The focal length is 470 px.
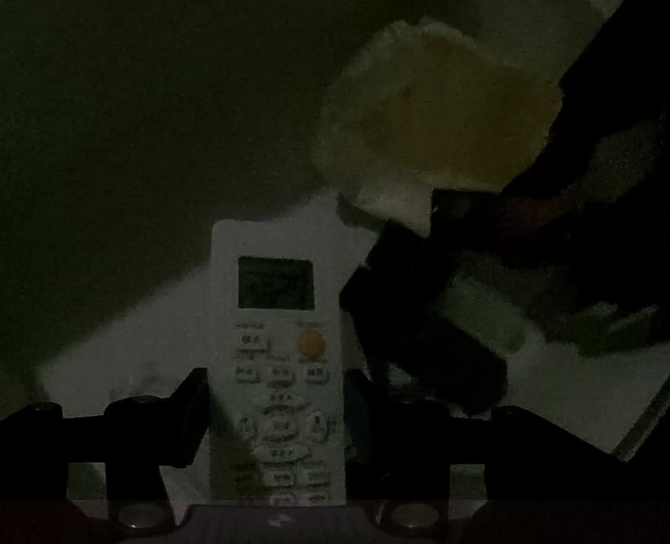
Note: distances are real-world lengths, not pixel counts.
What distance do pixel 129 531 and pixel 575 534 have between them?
0.202ft

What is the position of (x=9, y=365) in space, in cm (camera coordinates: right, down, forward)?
(-15.8, 4.7, 18.7)

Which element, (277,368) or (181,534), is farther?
(277,368)

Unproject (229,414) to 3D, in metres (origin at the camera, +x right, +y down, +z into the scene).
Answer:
(-0.030, 0.042, 0.130)

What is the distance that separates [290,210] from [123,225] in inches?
3.27

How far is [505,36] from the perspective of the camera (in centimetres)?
20.5

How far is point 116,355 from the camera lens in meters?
0.196

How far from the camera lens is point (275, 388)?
0.442 feet

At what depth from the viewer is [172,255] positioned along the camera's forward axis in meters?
0.212

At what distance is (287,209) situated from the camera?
0.749 ft

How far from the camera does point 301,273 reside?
5.76 inches

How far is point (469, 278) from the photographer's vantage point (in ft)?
0.762

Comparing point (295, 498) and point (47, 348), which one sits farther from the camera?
point (47, 348)

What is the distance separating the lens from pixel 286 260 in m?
0.146

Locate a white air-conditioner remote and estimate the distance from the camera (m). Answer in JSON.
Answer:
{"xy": [275, 336], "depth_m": 0.139}

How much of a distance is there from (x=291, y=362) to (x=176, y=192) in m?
0.124

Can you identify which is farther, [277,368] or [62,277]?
[62,277]

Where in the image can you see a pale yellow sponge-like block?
(433, 119)

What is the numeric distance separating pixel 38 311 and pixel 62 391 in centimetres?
4.2
